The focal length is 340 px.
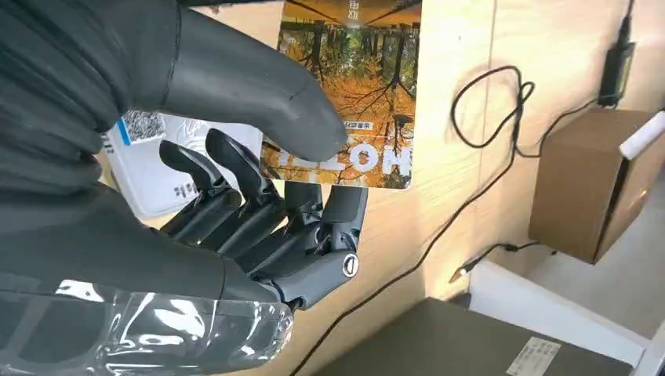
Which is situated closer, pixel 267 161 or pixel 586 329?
pixel 267 161

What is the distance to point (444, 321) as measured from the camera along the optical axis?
44.0 cm

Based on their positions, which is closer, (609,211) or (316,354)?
(316,354)

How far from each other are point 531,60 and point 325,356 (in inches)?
19.66

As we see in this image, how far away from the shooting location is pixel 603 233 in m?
0.555

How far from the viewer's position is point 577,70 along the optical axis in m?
0.591

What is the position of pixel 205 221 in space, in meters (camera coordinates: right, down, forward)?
(-0.056, 0.014, 0.149)

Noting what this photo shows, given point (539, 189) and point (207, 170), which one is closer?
point (207, 170)

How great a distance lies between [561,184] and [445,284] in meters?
0.272

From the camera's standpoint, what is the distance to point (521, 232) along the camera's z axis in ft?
2.146

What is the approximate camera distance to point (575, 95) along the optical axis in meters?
0.622

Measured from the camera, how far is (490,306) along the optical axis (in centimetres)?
55.8

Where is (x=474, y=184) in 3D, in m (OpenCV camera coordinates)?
(0.212, -0.009, 0.508)

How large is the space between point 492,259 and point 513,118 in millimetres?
255

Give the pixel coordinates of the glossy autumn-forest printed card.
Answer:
(349,94)

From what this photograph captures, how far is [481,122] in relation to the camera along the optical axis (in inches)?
18.51

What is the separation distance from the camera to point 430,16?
34.8cm

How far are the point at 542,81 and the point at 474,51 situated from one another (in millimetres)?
198
